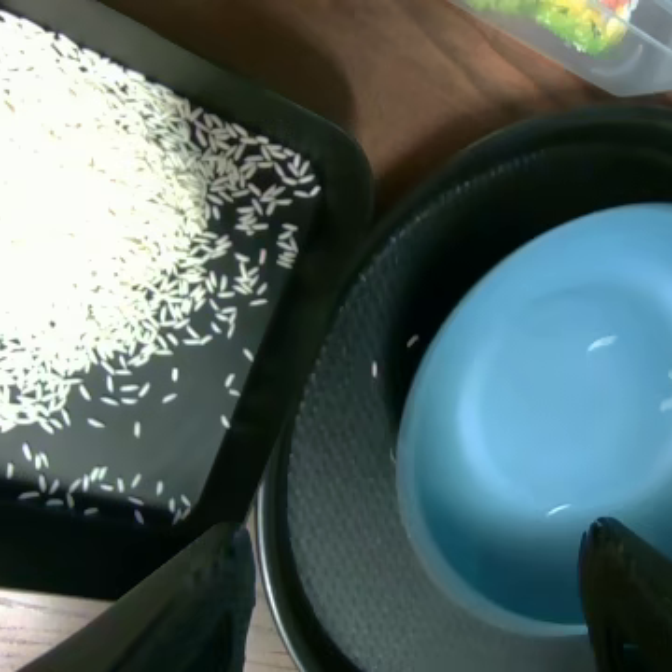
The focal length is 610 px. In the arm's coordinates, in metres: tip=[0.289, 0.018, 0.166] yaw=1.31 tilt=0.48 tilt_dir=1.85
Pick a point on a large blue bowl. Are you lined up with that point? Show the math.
Large blue bowl: at (641, 320)
Spot straight below the gripper: (245, 336)
Gap right in the picture ~ 0.191 m
Gap up in the picture ~ -0.002 m
Picture right, in the arm's axes = (cos(yaw), sin(yaw)) = (cos(1.31), sin(1.31)) = (0.258, 0.966)
Picture up, in the arm's axes = (-sin(yaw), cos(yaw)) = (-0.966, 0.258)
Move = gap right * picture right + gap up * picture up = 0.191 * (0.258, 0.966) + (-0.002) * (-0.966, 0.258) = (0.051, 0.184) m
New position = tip + move = (0.289, 0.018) + (0.051, 0.184) = (0.340, 0.202) m
Length of the move = sqrt(0.051**2 + 0.184**2) = 0.191 m
Lined up (within 0.02 m)? 0.191 >= 0.02, so no
